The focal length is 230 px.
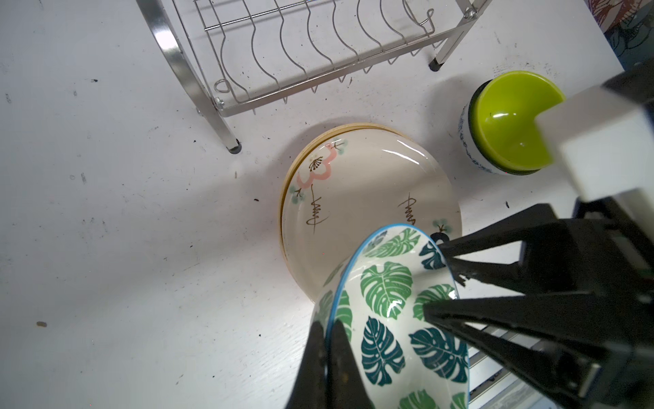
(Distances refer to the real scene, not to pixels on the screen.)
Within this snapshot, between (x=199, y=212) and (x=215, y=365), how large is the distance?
6.00 inches

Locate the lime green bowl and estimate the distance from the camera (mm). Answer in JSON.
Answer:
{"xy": [509, 120], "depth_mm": 298}

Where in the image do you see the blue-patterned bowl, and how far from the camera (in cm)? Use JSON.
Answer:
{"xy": [467, 141], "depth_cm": 27.9}

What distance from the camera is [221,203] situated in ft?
0.875

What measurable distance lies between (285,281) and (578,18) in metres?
0.649

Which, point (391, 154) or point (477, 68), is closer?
point (391, 154)

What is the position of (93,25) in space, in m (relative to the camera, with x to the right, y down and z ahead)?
(-0.283, -0.198, 0.279)

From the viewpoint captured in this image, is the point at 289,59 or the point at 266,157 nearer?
the point at 266,157

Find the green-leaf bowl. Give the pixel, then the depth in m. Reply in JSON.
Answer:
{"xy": [389, 319], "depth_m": 0.170}

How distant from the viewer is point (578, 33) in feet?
1.323

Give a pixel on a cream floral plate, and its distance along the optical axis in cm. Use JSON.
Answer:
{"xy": [364, 198], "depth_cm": 26.6}

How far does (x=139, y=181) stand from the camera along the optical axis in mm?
258

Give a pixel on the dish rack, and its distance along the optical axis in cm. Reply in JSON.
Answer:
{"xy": [283, 46], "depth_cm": 31.0}

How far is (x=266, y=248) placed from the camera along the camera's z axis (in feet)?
0.872

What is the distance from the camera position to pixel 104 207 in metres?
0.248

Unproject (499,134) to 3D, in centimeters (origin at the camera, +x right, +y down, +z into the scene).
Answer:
(23.0, -8.0, 30.4)

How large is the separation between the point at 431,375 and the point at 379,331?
39 millimetres

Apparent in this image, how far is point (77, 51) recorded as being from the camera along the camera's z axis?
0.271 meters

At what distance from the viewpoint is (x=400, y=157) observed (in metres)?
0.269

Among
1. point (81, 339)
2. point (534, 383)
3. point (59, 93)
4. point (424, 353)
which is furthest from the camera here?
point (59, 93)

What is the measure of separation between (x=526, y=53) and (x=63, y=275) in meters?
0.680

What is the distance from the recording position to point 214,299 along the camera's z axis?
249 millimetres
